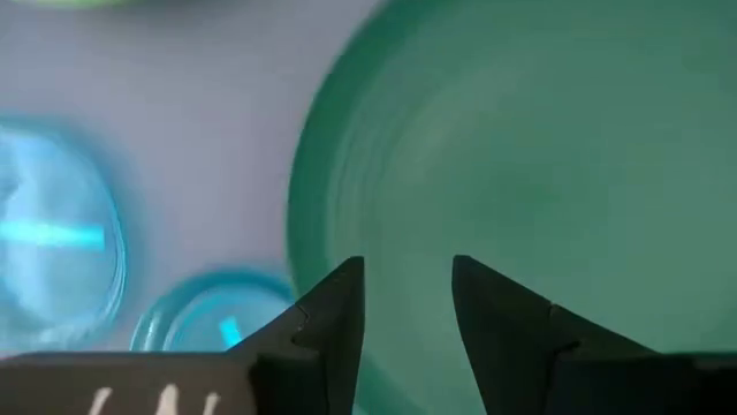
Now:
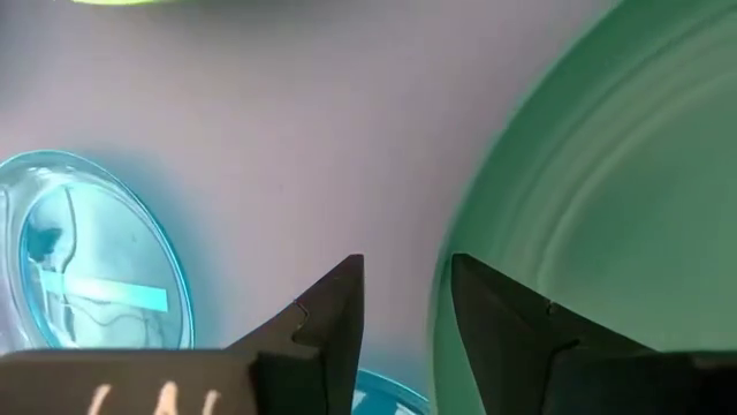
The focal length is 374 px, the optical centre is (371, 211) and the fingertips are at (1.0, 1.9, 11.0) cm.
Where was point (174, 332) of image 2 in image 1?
[109, 265]
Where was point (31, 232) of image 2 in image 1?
out of view
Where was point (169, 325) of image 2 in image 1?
[105, 259]
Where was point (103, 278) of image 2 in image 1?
[50, 223]
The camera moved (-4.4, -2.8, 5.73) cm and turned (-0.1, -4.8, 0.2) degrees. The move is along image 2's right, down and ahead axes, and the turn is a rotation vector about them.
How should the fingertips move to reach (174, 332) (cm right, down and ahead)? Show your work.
Match in image 1: (109, 265)
Lens distortion: small
Corrected for the turn = (109, 265) rotated by (0.1, 4.8, -0.2) degrees = (153, 262)
Shift in y = 262 - 332 = -70 px
Pixels from centre = 262 - 211 = 51 px
Depth = (focal length · move down - pixels from centre · move ahead) / shift = (374 · (-2.8) - 51 · 5.73) / (-70) = (-1047.2 - 292.23) / (-70) = -1339.43 / (-70) = 19.1 cm
Right of the camera = (x - centre x) · depth / focal length = (174 - 371) · 19.1 / 374 = -10.1 cm
Down from the camera = (y - centre y) · depth / focal length = (332 - 211) · 19.1 / 374 = 6.2 cm
From the fingertips = (right, down, depth) - fingertips = (-10.1, 6.2, 19.1) - (1.0, 1.9, 11.0) = (-11.1, 4.3, 8.1) cm
Is that point where the fingertips would close? no
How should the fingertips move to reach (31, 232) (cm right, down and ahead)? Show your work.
Match in image 1: out of view, so can't triangulate
Depth ≈ 21.0 cm
Right of the camera ≈ -19.4 cm
Down from the camera ≈ 1.2 cm
From the fingertips = (right, down, depth) - fingertips = (-19.4, 1.2, 21.0) - (1.0, 1.9, 11.0) = (-20.4, -0.7, 10.0) cm
Is that point where the fingertips would close? no
